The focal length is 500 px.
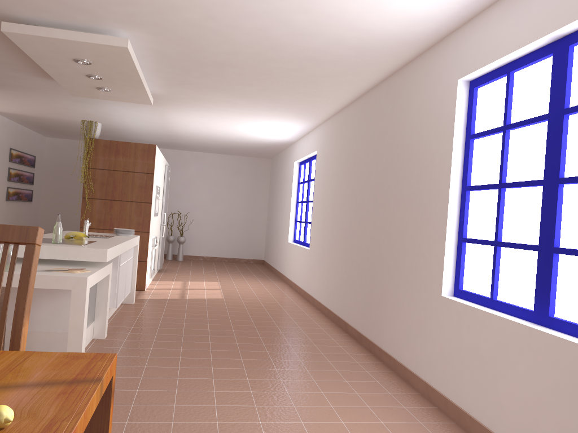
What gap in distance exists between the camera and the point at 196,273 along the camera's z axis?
909 cm

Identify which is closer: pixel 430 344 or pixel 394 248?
pixel 430 344

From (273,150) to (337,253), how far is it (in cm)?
496

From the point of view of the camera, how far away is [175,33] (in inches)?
152

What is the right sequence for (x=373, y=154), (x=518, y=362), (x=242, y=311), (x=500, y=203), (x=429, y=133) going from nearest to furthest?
(x=518, y=362)
(x=500, y=203)
(x=429, y=133)
(x=373, y=154)
(x=242, y=311)

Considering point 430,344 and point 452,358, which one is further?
point 430,344

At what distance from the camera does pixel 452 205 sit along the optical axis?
331 cm

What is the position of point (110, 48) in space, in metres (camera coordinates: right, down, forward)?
(-1.39, -1.31, 3.91)

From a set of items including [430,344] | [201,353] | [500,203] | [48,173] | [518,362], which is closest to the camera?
[518,362]

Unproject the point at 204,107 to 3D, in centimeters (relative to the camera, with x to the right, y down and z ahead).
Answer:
(-111, -142, 656)

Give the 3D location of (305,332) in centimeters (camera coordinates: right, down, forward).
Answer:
(17, 117, 504)

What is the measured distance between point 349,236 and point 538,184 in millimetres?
2897

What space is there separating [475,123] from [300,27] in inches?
54.5

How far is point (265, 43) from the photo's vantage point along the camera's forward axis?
12.9ft

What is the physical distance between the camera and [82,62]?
4.35 meters

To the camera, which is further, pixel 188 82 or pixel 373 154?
pixel 188 82

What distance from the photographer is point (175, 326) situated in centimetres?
488

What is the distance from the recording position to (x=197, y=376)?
346 centimetres

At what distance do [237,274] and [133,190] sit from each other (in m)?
3.27

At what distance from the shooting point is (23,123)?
9136mm

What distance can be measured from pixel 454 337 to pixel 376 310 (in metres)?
1.37

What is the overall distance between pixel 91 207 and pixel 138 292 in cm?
131

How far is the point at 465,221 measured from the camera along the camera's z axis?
3267 mm
